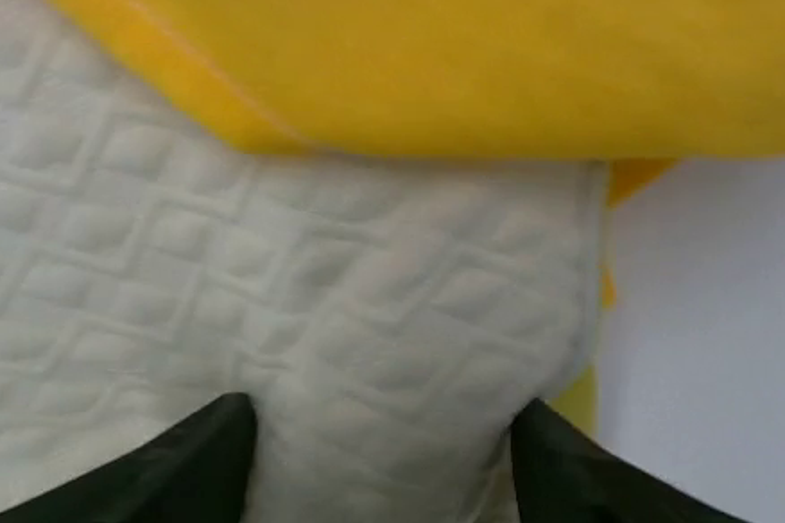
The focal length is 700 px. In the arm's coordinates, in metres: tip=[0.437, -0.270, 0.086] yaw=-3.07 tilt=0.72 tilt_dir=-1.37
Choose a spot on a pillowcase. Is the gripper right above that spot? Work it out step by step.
Pillowcase: pixel (545, 22)
Going straight down, the gripper lands at: (378, 412)
Offset right in the picture ~ 0.031 m
Offset up in the picture ~ 0.070 m
Picture right, in the arm's axes = (cos(yaw), sin(yaw)) = (cos(-3.07), sin(-3.07)) = (-0.997, -0.072)
Picture up, in the arm's axes = (-sin(yaw), cos(yaw)) = (0.072, -0.997)
Move = offset right * picture right + offset up * picture up = 0.031 * (-0.997, -0.072) + 0.070 * (0.072, -0.997) = (-0.026, -0.072) m
New position = tip + move = (0.437, -0.270) + (-0.026, -0.072) = (0.411, -0.342) m
Length of the move = sqrt((-0.026)**2 + (-0.072)**2) = 0.077 m
Lined up (within 0.02 m)? 0.077 >= 0.02, so no
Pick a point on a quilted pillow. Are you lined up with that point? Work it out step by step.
Quilted pillow: pixel (99, 255)
Going straight down, the gripper lands at: (378, 412)
Offset right in the picture ~ -0.054 m
Offset up in the picture ~ 0.034 m
Picture right, in the arm's axes = (cos(yaw), sin(yaw)) = (cos(-3.07), sin(-3.07)) = (-0.997, -0.072)
Picture up, in the arm's axes = (-sin(yaw), cos(yaw)) = (0.072, -0.997)
Move = offset right * picture right + offset up * picture up = -0.054 * (-0.997, -0.072) + 0.034 * (0.072, -0.997) = (0.056, -0.030) m
New position = tip + move = (0.437, -0.270) + (0.056, -0.030) = (0.493, -0.300) m
Length of the move = sqrt(0.056**2 + (-0.030)**2) = 0.064 m
Lined up (within 0.02 m)? 0.064 >= 0.02, so no
